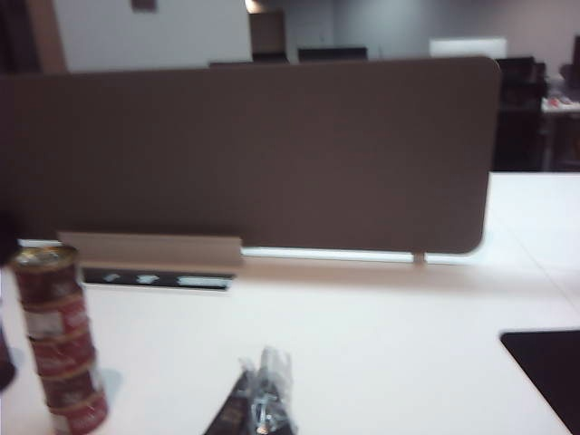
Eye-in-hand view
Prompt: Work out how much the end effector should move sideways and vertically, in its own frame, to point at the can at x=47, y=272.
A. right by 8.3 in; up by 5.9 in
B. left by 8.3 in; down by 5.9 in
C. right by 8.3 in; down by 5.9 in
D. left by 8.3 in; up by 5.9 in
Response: B. left by 8.3 in; down by 5.9 in

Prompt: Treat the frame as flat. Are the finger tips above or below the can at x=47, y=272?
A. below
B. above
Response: A. below

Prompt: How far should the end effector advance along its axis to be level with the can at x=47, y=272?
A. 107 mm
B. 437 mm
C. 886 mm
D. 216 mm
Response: D. 216 mm

